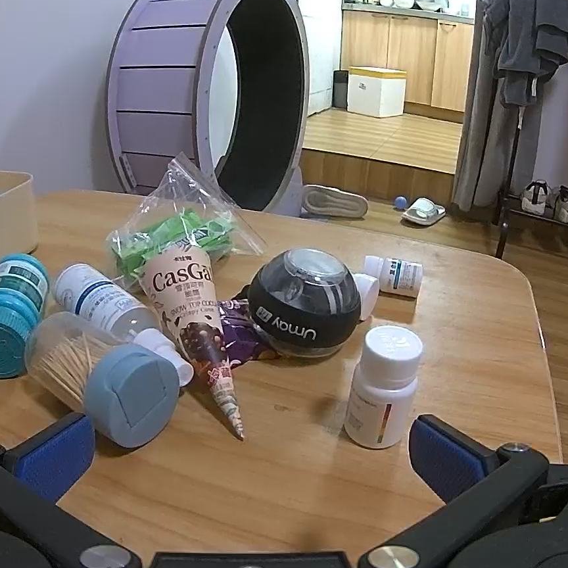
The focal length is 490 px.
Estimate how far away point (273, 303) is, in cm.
29.4
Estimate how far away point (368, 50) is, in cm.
317.6
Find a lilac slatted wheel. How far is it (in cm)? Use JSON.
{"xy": [158, 87], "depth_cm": 111.2}
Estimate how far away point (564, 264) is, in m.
1.630
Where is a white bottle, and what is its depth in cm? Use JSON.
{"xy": [385, 381], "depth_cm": 22.6}
